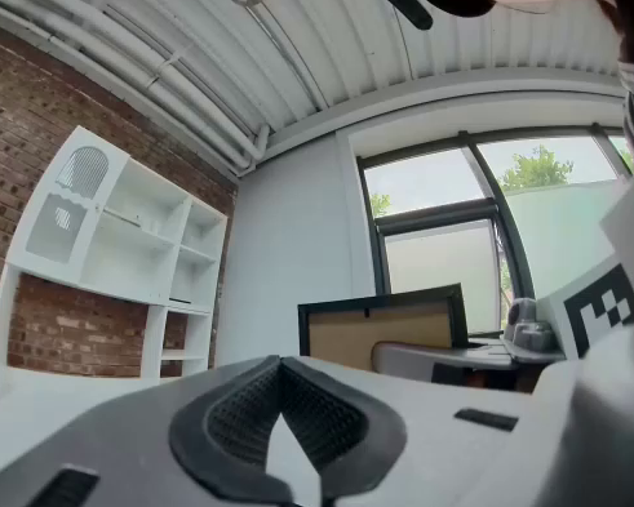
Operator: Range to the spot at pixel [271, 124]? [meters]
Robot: 1.612
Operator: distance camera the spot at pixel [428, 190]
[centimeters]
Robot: 142.5
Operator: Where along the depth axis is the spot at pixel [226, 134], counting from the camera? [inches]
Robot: 53.8
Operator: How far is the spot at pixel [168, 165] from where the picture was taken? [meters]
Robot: 1.115
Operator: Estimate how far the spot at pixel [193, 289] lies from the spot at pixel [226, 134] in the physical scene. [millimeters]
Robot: 1272
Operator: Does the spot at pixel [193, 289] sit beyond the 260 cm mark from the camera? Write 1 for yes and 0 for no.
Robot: 0
